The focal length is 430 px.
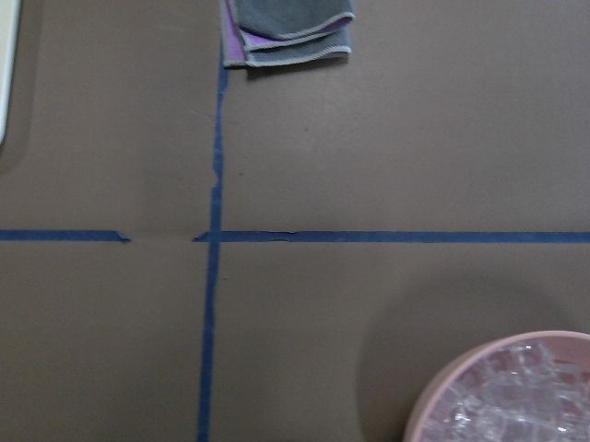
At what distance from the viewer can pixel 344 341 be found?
1.203 feet

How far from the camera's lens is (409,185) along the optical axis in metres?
0.392

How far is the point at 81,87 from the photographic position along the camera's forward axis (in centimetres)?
40.0

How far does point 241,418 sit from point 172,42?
0.349 m

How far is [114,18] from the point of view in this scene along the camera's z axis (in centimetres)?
41.3

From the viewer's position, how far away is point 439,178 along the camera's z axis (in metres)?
0.394

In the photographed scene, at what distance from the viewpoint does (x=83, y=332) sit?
36.2 centimetres

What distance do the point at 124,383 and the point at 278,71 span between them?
0.311 m

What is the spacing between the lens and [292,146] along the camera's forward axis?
0.395 meters

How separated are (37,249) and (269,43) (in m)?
0.281

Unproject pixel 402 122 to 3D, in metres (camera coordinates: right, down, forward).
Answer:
(0.100, -0.091, 0.402)

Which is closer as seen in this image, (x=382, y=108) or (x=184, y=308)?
(x=184, y=308)

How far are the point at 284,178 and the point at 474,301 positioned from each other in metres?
0.201

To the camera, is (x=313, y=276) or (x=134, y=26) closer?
(x=313, y=276)

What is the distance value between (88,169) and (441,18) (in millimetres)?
368

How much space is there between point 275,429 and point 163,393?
0.098 metres

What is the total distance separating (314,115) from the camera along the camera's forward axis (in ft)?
1.317

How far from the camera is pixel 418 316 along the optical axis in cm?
37.2

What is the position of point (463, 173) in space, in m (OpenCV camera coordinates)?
(0.155, -0.043, 0.395)

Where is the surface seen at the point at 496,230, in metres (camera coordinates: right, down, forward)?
(0.182, 0.010, 0.387)
